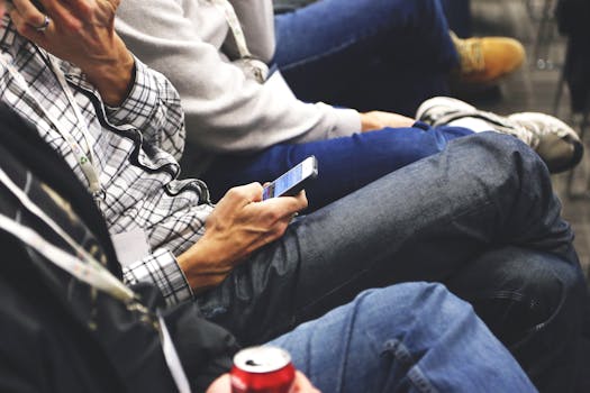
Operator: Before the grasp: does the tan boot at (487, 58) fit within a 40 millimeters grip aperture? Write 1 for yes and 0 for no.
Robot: 0
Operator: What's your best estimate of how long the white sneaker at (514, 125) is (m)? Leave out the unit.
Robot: 0.272
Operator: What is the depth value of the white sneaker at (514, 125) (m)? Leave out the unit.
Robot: 2.107
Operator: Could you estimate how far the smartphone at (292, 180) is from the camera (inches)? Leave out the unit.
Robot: 67.0
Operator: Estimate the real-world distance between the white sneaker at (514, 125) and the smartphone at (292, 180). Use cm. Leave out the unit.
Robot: 54.6
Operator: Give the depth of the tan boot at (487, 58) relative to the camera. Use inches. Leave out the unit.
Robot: 105.1
